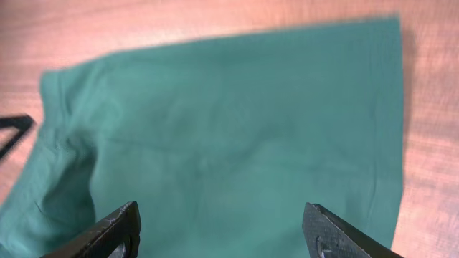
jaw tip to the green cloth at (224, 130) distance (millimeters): 156
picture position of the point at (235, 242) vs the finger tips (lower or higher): lower
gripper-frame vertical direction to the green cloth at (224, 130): down
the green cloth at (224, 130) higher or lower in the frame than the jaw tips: higher
